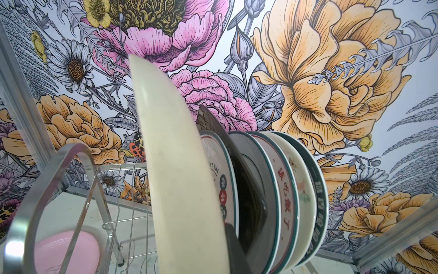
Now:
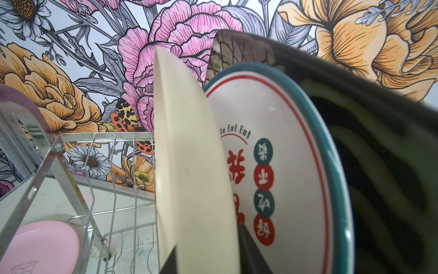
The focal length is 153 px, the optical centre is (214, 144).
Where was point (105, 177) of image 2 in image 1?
[119, 194]
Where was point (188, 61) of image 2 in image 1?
[190, 107]
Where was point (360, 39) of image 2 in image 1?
[313, 93]
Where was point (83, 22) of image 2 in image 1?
[116, 82]
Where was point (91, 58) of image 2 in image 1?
[118, 104]
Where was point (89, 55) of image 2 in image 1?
[117, 102]
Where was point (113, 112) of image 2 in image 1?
[131, 142]
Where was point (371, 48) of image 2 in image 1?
[322, 98]
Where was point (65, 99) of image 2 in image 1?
[95, 132]
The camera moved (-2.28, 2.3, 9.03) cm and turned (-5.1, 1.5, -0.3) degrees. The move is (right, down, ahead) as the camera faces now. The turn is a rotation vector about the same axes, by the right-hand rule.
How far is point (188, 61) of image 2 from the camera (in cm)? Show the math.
Same point in image 1: (190, 107)
Lens distortion: small, but non-square pixels can throw off triangulation
Depth ≈ 29.6 cm
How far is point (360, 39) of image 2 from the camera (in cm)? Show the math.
Same point in image 1: (313, 93)
Lens distortion: small, but non-square pixels can throw off triangulation
Depth ≈ 25.1 cm
